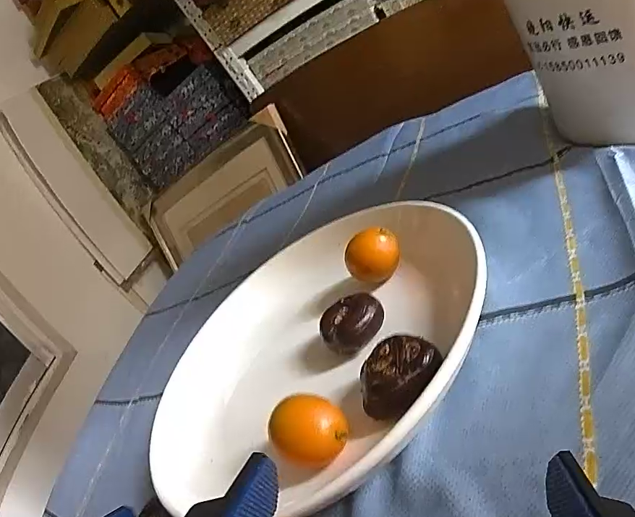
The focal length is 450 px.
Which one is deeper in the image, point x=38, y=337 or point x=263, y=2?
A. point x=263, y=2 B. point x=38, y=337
B. point x=38, y=337
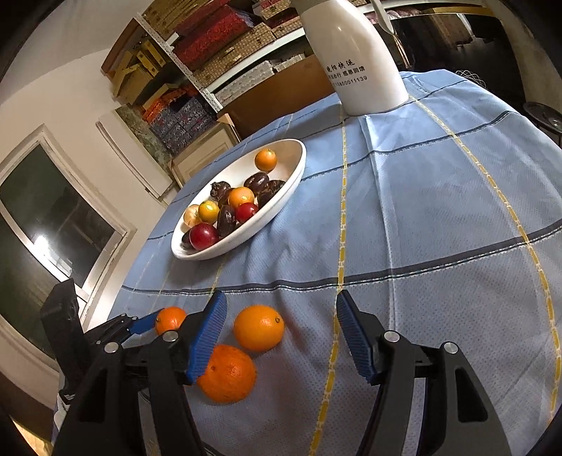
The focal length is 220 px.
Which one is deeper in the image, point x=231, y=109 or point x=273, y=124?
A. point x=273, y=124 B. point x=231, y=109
B. point x=231, y=109
